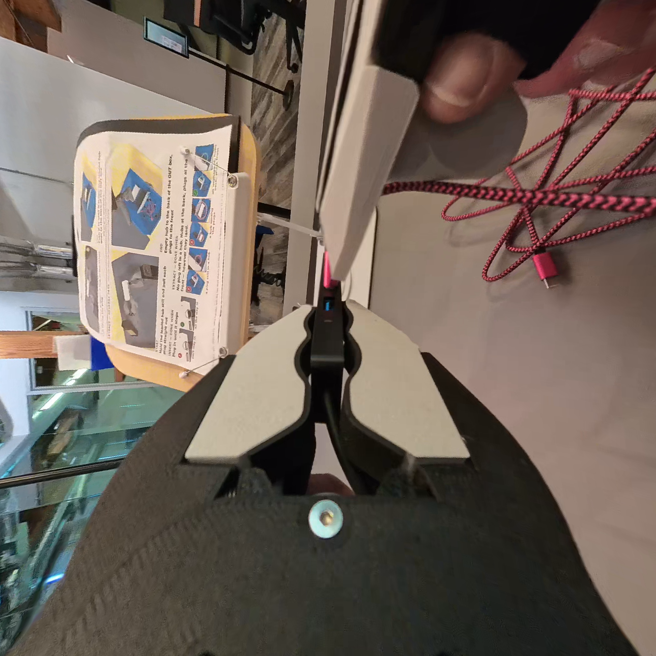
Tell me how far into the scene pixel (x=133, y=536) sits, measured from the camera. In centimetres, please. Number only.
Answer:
5.0
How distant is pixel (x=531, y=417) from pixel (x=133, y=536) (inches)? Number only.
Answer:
9.3
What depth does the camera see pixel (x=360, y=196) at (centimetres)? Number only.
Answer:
8.9
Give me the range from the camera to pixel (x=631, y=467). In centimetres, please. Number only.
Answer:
15.3
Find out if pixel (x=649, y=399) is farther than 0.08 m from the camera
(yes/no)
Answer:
yes
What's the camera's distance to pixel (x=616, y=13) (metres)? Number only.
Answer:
0.074
